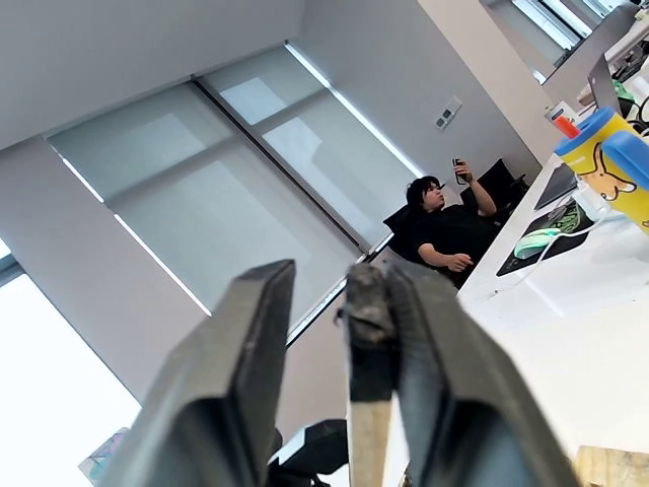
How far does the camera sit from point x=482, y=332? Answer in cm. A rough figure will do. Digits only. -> 6
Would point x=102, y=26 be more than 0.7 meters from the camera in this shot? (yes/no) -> yes
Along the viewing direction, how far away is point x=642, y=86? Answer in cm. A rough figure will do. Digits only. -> 97
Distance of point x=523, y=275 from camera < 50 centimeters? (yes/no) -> no
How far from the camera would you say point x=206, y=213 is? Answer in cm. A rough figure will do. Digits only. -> 191
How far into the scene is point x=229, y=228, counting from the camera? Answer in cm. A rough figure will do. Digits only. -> 193
